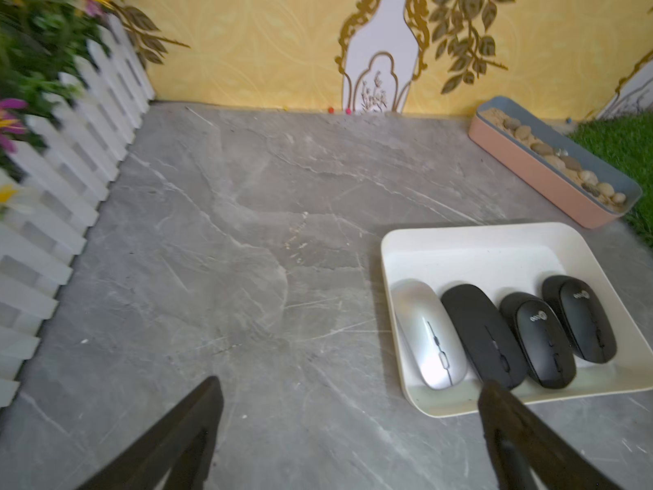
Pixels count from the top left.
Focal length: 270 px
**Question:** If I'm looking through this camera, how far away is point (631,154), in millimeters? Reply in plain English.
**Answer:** Point (631,154) lies at roughly 459 mm from the camera.

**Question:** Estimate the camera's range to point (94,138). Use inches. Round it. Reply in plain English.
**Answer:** From the lens, point (94,138) is about 15 in away.

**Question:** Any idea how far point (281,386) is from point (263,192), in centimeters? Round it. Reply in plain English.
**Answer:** Taking depth into account, point (281,386) and point (263,192) are 25 cm apart.

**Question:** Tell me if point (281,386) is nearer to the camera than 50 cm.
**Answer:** Yes.

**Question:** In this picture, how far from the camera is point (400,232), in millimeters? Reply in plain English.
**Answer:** From the viewpoint of this photo, point (400,232) is 342 mm away.

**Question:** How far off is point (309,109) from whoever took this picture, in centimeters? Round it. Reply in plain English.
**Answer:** The z-distance from the camera to point (309,109) is 53 cm.

